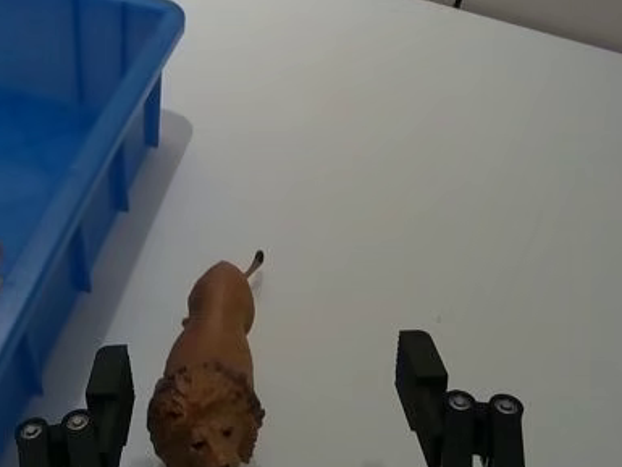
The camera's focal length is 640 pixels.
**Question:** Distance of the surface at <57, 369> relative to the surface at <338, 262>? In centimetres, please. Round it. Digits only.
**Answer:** 13

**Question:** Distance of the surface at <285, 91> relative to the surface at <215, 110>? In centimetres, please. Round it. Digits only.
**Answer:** 5

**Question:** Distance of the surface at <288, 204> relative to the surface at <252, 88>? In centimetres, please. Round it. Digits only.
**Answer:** 9

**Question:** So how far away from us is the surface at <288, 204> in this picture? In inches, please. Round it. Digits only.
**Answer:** 12

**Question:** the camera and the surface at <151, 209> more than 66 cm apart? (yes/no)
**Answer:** No

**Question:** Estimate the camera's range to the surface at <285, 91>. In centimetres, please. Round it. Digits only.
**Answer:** 37

